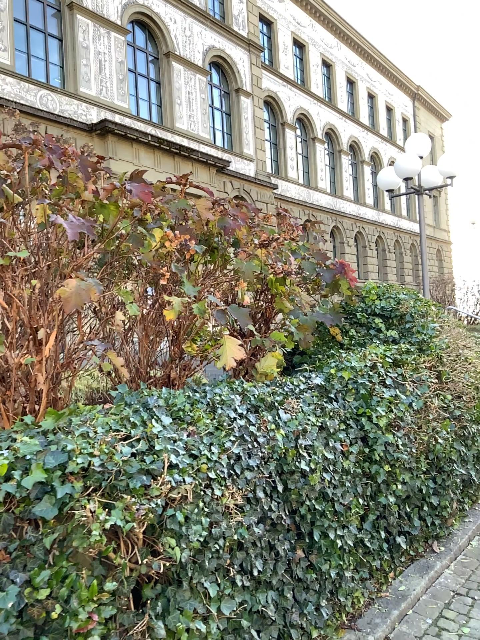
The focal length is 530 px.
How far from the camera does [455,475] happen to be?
13.1ft

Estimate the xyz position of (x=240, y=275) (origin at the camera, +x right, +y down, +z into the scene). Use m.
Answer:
(0.01, -0.23, 3.24)

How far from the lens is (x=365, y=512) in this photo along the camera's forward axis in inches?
120

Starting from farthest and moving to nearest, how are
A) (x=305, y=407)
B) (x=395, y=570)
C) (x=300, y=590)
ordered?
(x=395, y=570)
(x=305, y=407)
(x=300, y=590)

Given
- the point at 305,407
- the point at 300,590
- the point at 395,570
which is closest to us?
the point at 300,590

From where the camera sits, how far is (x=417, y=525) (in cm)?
362

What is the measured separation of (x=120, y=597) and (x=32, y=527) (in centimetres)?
36

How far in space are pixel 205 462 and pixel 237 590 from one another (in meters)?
0.52

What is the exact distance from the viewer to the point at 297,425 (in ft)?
9.14

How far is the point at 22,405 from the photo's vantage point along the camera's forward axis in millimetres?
2695

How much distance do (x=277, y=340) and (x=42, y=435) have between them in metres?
1.81

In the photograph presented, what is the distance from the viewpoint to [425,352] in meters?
4.16

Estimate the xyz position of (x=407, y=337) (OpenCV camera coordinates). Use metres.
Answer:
(1.36, 0.20, 4.28)

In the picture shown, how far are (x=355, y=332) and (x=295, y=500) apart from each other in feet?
6.71

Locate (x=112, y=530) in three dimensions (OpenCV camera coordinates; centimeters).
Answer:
(-40, 70, 170)

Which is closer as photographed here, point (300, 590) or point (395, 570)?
point (300, 590)

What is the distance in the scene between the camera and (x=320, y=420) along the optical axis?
2949mm

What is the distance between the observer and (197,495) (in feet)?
6.60

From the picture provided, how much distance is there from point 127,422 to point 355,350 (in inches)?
85.8

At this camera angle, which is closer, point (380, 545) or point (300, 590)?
point (300, 590)

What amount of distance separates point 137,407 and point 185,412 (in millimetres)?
226

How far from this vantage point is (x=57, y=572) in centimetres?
160
